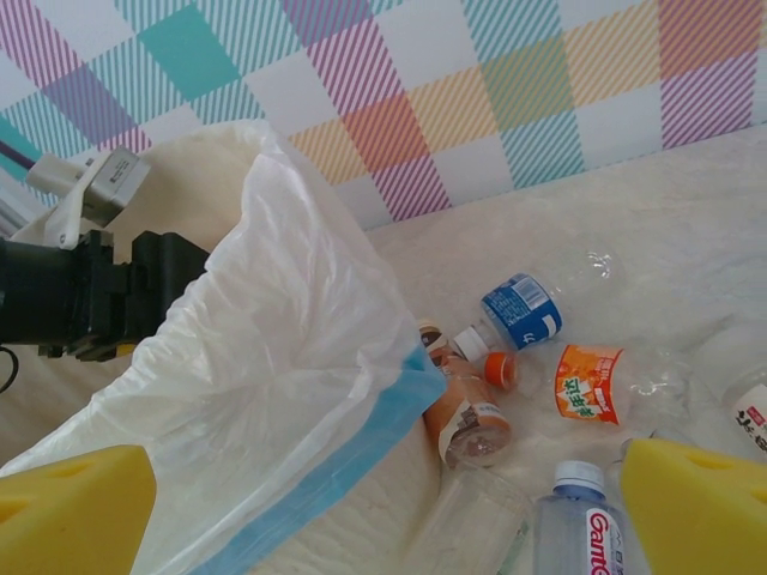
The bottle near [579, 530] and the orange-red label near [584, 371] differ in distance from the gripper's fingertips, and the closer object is the bottle.
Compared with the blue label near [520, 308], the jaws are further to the left in the image.
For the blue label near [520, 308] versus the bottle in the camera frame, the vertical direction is up.
